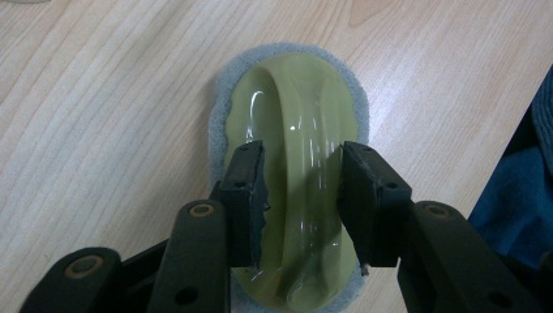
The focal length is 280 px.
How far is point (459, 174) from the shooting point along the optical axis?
6.86 inches

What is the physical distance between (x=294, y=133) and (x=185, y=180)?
7.8cm

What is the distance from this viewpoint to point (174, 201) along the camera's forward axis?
14.8 cm

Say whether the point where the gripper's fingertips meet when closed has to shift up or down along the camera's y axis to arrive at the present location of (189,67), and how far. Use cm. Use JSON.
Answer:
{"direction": "up", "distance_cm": 5.6}

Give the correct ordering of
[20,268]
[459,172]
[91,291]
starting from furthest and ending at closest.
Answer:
[459,172]
[20,268]
[91,291]

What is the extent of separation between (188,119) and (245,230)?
93 millimetres

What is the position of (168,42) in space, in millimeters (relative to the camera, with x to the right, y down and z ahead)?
(-57, -61, 150)

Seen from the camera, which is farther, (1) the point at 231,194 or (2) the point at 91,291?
(1) the point at 231,194

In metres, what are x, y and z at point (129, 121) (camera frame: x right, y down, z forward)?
(-0.076, -0.018, 0.146)

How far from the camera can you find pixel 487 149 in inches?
6.98

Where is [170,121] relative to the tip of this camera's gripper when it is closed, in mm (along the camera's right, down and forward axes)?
(-66, -26, 35)

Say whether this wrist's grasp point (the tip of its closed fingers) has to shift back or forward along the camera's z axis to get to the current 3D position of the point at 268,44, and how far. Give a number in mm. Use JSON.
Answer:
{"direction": "forward", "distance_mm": 40}

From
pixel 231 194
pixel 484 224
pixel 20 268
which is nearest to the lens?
pixel 231 194

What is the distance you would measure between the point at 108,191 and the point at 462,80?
215mm

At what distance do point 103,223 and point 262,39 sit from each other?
5.05 inches

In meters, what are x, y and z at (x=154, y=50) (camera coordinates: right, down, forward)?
(-0.065, -0.056, 0.149)

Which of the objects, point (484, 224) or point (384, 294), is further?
point (484, 224)

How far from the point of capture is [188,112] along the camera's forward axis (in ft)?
0.49

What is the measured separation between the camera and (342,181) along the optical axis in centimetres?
9.9

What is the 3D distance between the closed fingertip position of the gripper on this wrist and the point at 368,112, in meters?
0.07

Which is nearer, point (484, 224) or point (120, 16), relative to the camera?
point (120, 16)

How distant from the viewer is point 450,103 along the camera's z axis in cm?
17.5

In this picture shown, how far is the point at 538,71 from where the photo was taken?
18.5 centimetres

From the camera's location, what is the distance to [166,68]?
0.491ft

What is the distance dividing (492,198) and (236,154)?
19.6cm

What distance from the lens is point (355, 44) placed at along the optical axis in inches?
6.55

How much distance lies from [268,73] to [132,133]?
8.6 centimetres
